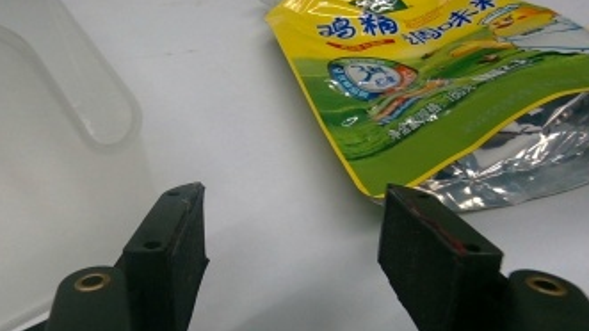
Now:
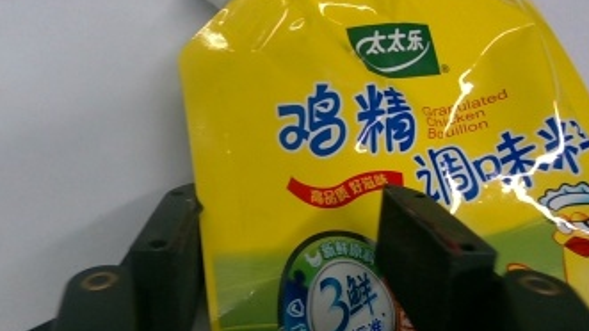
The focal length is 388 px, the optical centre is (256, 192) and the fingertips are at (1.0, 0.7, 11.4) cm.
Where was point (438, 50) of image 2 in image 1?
[404, 0]
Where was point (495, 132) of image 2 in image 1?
[446, 15]
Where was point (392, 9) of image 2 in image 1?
out of view
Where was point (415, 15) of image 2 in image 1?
out of view
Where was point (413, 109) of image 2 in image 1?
[394, 19]
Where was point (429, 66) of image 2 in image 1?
[400, 6]
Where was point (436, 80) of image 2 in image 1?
[406, 11]
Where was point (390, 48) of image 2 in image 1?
[374, 3]
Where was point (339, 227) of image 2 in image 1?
[359, 55]
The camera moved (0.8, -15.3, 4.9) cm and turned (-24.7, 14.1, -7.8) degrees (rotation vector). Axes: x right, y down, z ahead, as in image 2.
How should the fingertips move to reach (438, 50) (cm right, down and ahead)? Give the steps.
In image 1: (404, 0)
Lens distortion: small
Corrected for the turn = (404, 0) rotated by (24.7, -14.1, 7.8) degrees = (380, -226)
Disparity in y = -226 - 50 = -276 px
Pixels from centre = -226 - 192 = -418 px
Depth = (focal length * move down - pixels from centre * move ahead) / disparity = (388 * (-15.3) - (-418) * 4.9) / (-276) = (-5936.4 - (-2048.2)) / (-276) = -3888.2 / (-276) = 14.1 cm
Right of the camera = (x - centre x) * depth / focal length = (438 - 256) * 14.1 / 388 = 6.6 cm
Down from the camera = (y - centre y) * depth / focal length = (50 - 192) * 14.1 / 388 = -5.2 cm
Offset = (right, down, depth) - fingertips = (6.6, -5.2, 14.1) - (1.0, 0.7, 11.4) = (5.6, -5.9, 2.7) cm
Would the fingertips close on that exact spot? no
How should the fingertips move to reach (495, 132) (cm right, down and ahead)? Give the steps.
In image 1: (446, 15)
Lens distortion: small
Corrected for the turn = (446, 15) rotated by (24.7, -14.1, 7.8) degrees = (419, -183)
Disparity in y = -183 - 132 = -315 px
Pixels from centre = -183 - 192 = -375 px
Depth = (focal length * move down - pixels from centre * move ahead) / disparity = (388 * (-15.3) - (-375) * 4.9) / (-315) = (-5936.4 - (-1837.5)) / (-315) = -4098.9 / (-315) = 13.0 cm
Right of the camera = (x - centre x) * depth / focal length = (495 - 256) * 13.0 / 388 = 8.0 cm
Down from the camera = (y - centre y) * depth / focal length = (132 - 192) * 13.0 / 388 = -2.0 cm
Offset = (right, down, depth) - fingertips = (8.0, -2.0, 13.0) - (1.0, 0.7, 11.4) = (7.0, -2.7, 1.6) cm
Would the fingertips close on that exact spot? no
